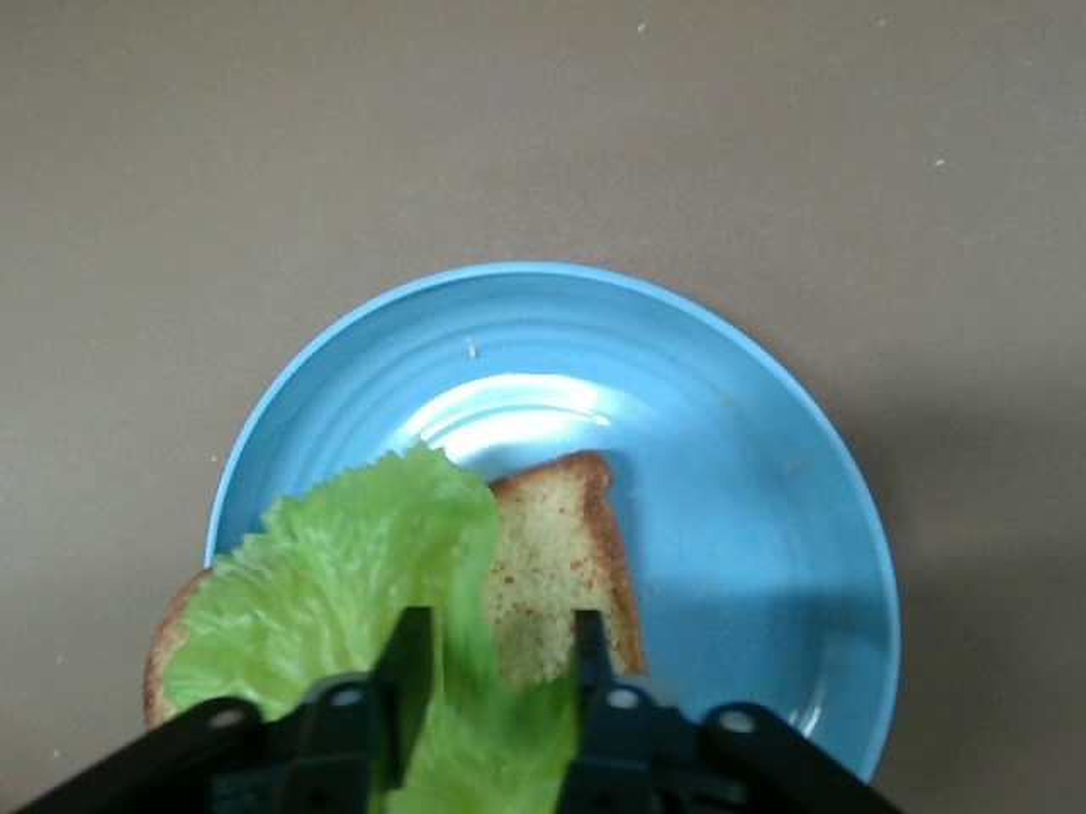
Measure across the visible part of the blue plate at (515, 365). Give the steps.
Actual size ≈ 17.8 cm
Opposite edges: (282, 373), (894, 576)
Size in pixels = √((894 − 282)² + (576 − 373)²) = 645 px
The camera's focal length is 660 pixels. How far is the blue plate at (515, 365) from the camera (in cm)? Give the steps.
Distance from the camera = focal length × actual size / size in pixels = 660 × 17.8 / 645 = 18.2 cm
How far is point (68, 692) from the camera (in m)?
0.25
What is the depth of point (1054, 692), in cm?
18.3
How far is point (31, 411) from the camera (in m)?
0.25
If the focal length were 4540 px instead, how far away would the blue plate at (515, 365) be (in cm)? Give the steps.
Distance from the camera = focal length × actual size / size in pixels = 4540 × 17.8 / 645 = 125.3 cm
